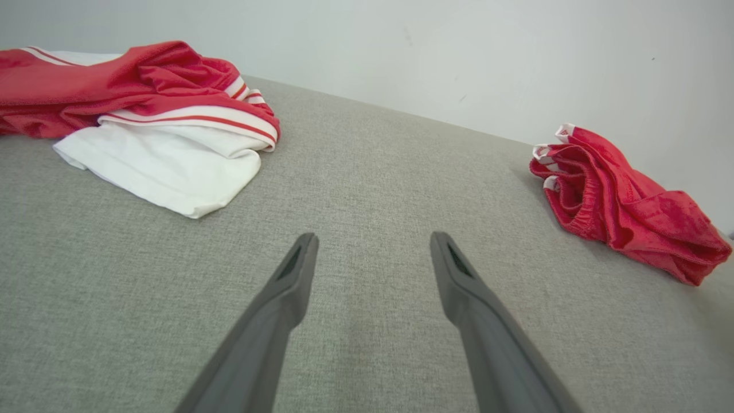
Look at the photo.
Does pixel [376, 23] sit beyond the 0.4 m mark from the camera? yes
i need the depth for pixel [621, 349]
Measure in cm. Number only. 18.6
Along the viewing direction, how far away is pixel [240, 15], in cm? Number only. 51.4
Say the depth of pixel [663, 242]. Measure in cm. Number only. 23.3
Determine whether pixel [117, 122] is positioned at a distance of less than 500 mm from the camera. yes
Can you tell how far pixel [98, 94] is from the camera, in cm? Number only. 19.4
